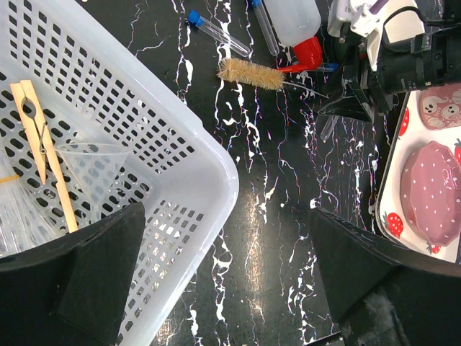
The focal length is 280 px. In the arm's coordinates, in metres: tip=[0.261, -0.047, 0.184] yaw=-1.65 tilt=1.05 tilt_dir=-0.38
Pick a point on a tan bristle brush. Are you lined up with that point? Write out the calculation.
Tan bristle brush: at (234, 70)
Spot straight below the gripper: (161, 209)
Offset right in the image ≈ 0.084 m
Offset up in the image ≈ 0.168 m
Image right, in the arm's axes = (cos(yaw), sin(yaw)) = (cos(-1.65), sin(-1.65)) = (-0.079, -0.997)
Image up, in the arm's axes = (-sin(yaw), cos(yaw)) = (0.997, -0.079)
Move = offset right * image right + offset up * image up = 0.084 * (-0.079, -0.997) + 0.168 * (0.997, -0.079) = (0.161, -0.097) m
Goal = tip + move = (0.261, -0.047) + (0.161, -0.097) = (0.422, -0.144) m
Length of the move = sqrt(0.161^2 + (-0.097)^2) = 0.188 m
Lined up (within 0.02 m)? 0.188 >= 0.02, so no
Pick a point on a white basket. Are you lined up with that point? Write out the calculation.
White basket: at (98, 94)
Spot straight below the gripper: (161, 209)
Offset right in the image ≈ -0.064 m
Offset up in the image ≈ 0.093 m
Image right, in the arm's axes = (cos(yaw), sin(yaw)) = (cos(-1.65), sin(-1.65)) = (-0.079, -0.997)
Image up, in the arm's axes = (-sin(yaw), cos(yaw)) = (0.997, -0.079)
Move = offset right * image right + offset up * image up = -0.064 * (-0.079, -0.997) + 0.093 * (0.997, -0.079) = (0.098, 0.056) m
Goal = tip + move = (0.261, -0.047) + (0.098, 0.056) = (0.359, 0.009) m
Length of the move = sqrt(0.098^2 + 0.056^2) = 0.113 m
Lined up (within 0.02 m)? 0.113 >= 0.02, so no
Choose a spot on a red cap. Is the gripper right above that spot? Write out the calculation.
Red cap: at (307, 52)
Spot straight below the gripper: (161, 209)
Offset right in the image ≈ 0.183 m
Offset up in the image ≈ 0.209 m
Image right, in the arm's axes = (cos(yaw), sin(yaw)) = (cos(-1.65), sin(-1.65)) = (-0.079, -0.997)
Image up, in the arm's axes = (-sin(yaw), cos(yaw)) = (0.997, -0.079)
Move = offset right * image right + offset up * image up = 0.183 * (-0.079, -0.997) + 0.209 * (0.997, -0.079) = (0.194, -0.199) m
Goal = tip + move = (0.261, -0.047) + (0.194, -0.199) = (0.455, -0.246) m
Length of the move = sqrt(0.194^2 + (-0.199)^2) = 0.278 m
Lined up (within 0.02 m)? 0.278 >= 0.02, so no
